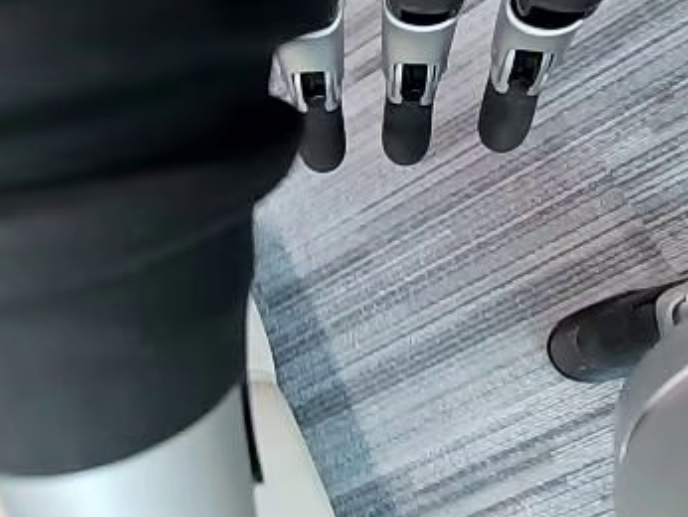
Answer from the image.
The spot at pixel column 275, row 317 is how far from the camera? about 64.7 cm
The spot at pixel column 183, row 305 or the spot at pixel column 683, row 4: which one is nearer the camera? the spot at pixel column 183, row 305
How far into the scene is the spot at pixel column 263, row 64, counting from the camera? about 5.9 cm
The spot at pixel column 448, row 8 or the spot at pixel column 581, row 249, farther from camera? the spot at pixel column 581, row 249
In the actual world, the spot at pixel column 263, row 64 is how far from the spot at pixel column 275, row 317? about 59.8 cm
Give me the depth of the spot at pixel column 60, row 464. about 6.5 cm
